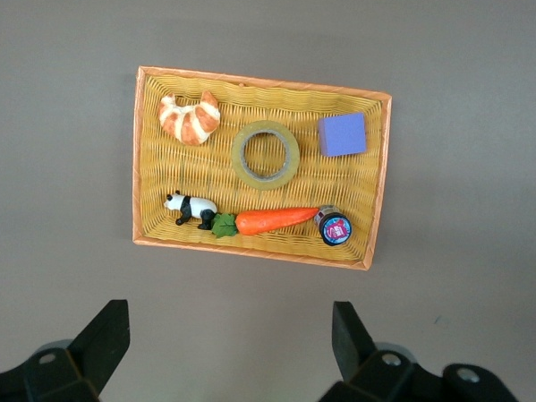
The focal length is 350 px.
> Lining up with the tape — what's the left/right and up/down move for the gripper? Round it. Answer in a sentence.
Depth aside, aligning with the tape needs a move of 5 centimetres right and 4 centimetres up.
> What advance is still needed to bring the fingertips level with the tape? Round it. Answer in a sentence.
In the pointing direction, the distance still to close between the jaws and the tape is 40 centimetres.
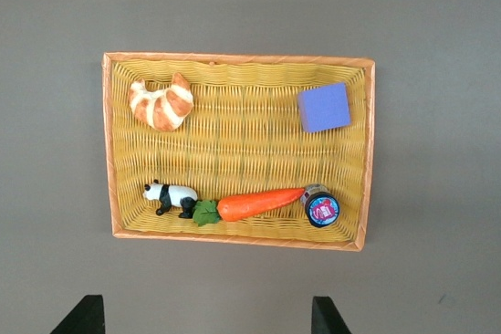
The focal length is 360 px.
> Lining up with the basket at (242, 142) — what's the left/right and up/down move for the gripper? Round it. Answer in a sentence.
Depth aside, aligning with the basket needs a move of 3 centimetres right and 9 centimetres up.
> What advance is still needed to bring the fingertips level with the basket? Round it. Answer in a sentence.
In the pointing direction, the distance still to close between the jaws and the basket is 43 centimetres.
